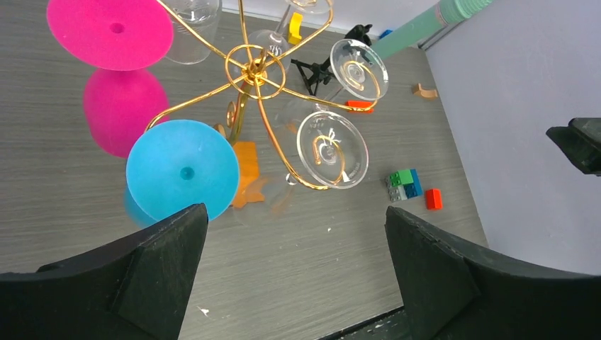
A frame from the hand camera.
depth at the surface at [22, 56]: 47.8 cm.
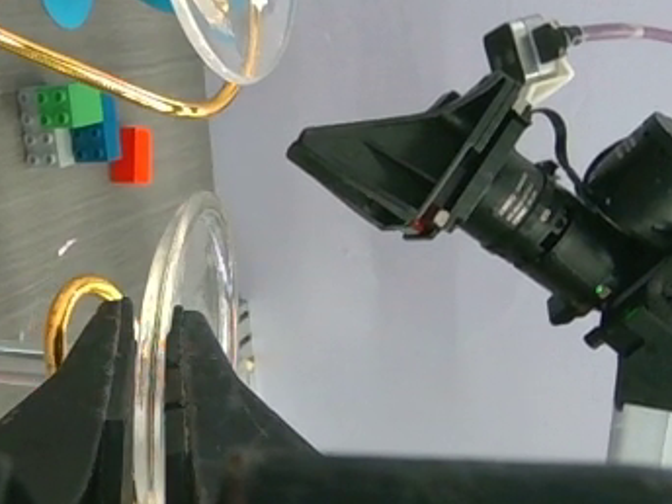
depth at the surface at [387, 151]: 50.6 cm.
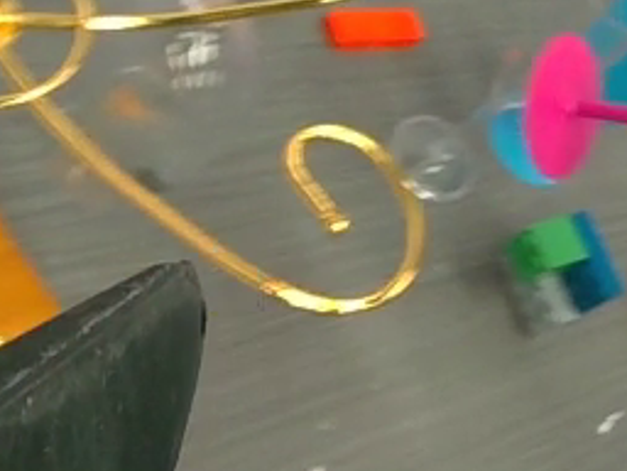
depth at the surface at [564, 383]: 72.9 cm.
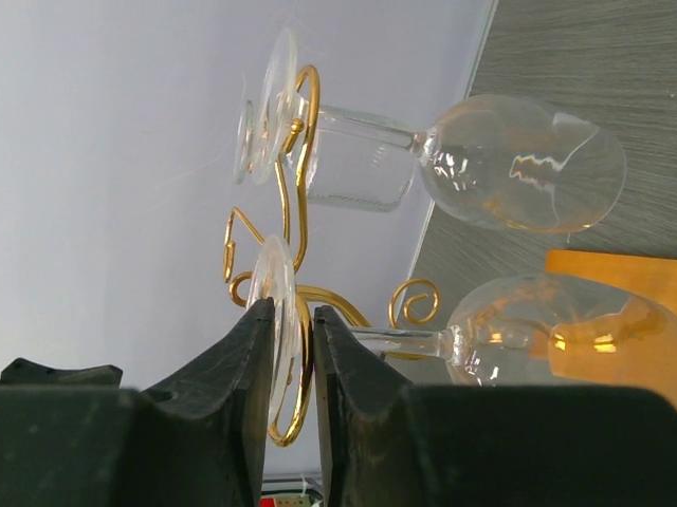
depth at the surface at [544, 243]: 49.8 cm.
